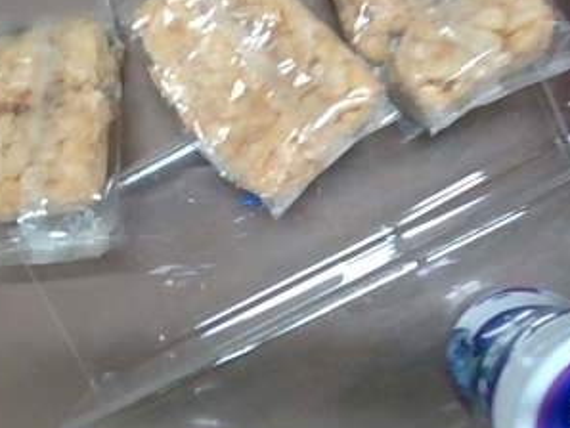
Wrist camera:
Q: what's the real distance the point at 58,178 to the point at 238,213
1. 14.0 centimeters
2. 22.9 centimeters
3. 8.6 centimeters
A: 3
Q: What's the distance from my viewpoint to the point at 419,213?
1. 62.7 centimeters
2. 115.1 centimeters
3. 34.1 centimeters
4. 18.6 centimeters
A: 3
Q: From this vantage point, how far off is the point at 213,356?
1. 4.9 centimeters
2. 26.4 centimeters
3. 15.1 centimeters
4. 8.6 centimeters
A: 2
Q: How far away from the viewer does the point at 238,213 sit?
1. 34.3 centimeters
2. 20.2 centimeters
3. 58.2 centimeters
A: 1
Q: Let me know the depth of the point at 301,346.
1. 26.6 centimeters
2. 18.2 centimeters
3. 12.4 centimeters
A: 1
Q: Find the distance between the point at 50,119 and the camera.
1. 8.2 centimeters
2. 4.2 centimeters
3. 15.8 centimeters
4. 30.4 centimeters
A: 4
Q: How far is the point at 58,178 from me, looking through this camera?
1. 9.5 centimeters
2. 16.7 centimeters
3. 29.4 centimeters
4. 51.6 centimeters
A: 3
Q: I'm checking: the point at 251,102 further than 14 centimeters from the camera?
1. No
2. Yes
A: 2
